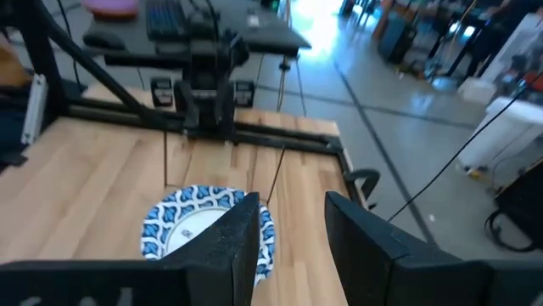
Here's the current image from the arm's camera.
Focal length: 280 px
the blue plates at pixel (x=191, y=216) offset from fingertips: Left by 14 centimetres, down by 19 centimetres, forward by 29 centimetres
